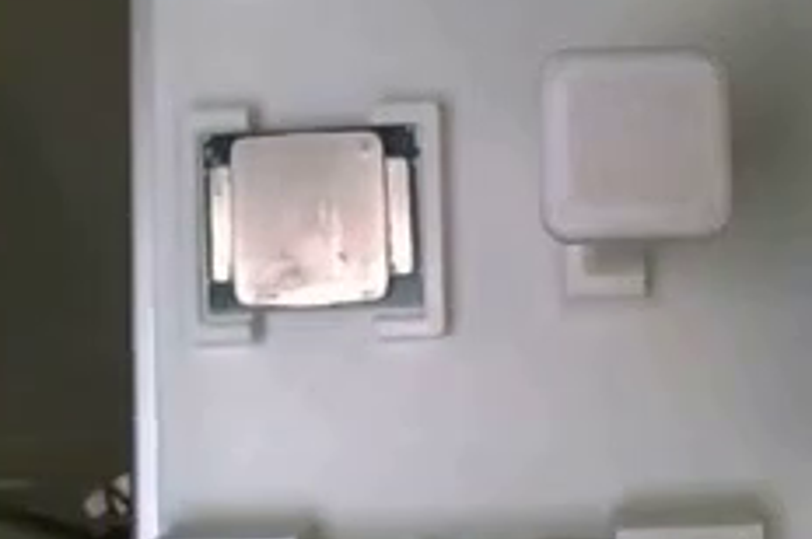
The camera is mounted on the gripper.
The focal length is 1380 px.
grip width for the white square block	0.028 meters.
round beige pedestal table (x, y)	No round beige pedestal table visible.
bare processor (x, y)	306,218
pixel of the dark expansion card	Not in the image.
